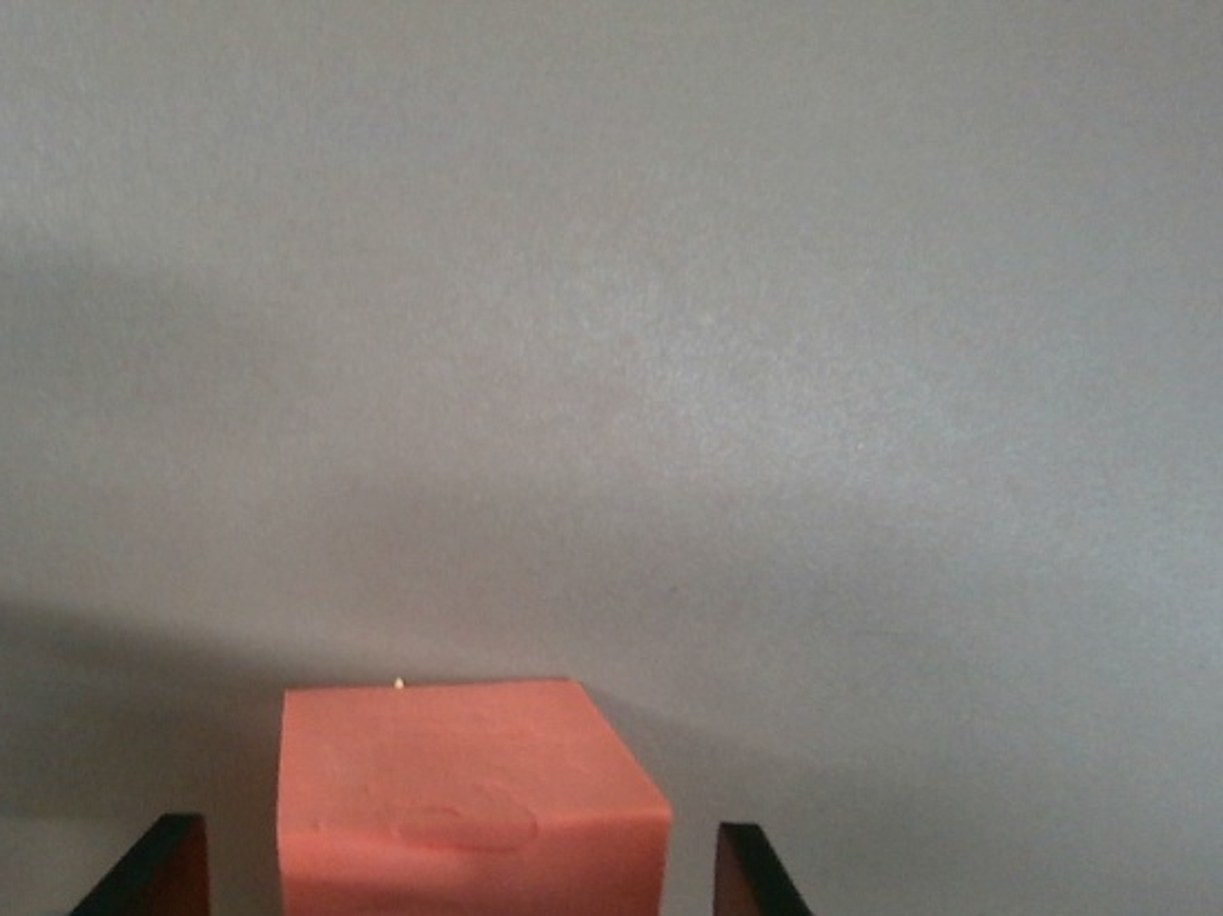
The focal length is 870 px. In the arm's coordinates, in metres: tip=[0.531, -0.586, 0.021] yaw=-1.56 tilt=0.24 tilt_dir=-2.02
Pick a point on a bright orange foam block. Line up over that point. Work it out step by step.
Bright orange foam block: pixel (473, 834)
Going straight down, the gripper lands at: (462, 871)
Offset right in the picture ≈ -0.003 m
Offset up in the picture ≈ 0.026 m
Picture right, in the arm's axes = (cos(yaw), sin(yaw)) = (cos(-1.56), sin(-1.56)) = (0.011, -1.000)
Picture up, in the arm's axes = (-sin(yaw), cos(yaw)) = (1.000, 0.011)
Move = offset right × picture right + offset up × picture up = -0.003 × (0.011, -1.000) + 0.026 × (1.000, 0.011) = (0.026, 0.003) m
New position = tip + move = (0.531, -0.586) + (0.026, 0.003) = (0.557, -0.583) m
Length of the move = √(0.026² + 0.003²) = 0.026 m
Already lined up (within 0.02 m)? 0.026 ≥ 0.02, so no
